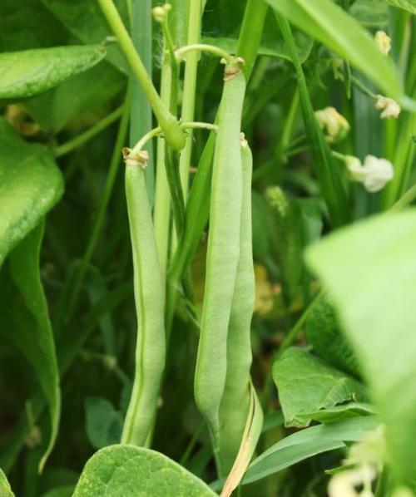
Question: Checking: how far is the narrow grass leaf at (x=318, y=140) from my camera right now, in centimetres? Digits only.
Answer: 52.4

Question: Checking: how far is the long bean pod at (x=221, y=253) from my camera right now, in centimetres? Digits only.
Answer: 44.1

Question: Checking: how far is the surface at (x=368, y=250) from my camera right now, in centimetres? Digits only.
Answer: 31.9

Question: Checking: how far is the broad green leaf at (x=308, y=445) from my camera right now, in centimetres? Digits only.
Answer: 47.4

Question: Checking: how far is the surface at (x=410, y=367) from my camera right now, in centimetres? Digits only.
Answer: 31.0

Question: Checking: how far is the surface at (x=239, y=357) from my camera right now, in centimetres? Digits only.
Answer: 47.4

